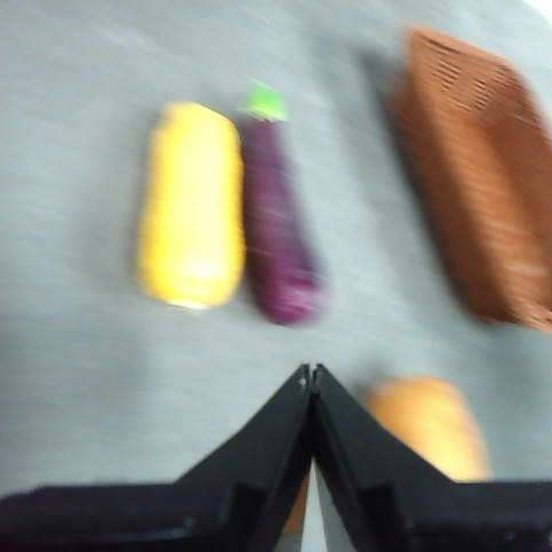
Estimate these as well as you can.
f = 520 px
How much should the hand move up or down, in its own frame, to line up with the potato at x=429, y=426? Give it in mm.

It's 94 mm down.

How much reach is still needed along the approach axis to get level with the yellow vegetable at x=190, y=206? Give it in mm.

Roughly 141 mm ahead of the tips.

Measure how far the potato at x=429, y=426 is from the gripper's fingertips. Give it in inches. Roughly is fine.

I estimate 6 in.

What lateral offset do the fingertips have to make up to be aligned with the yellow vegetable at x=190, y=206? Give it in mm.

60 mm left, roughly.

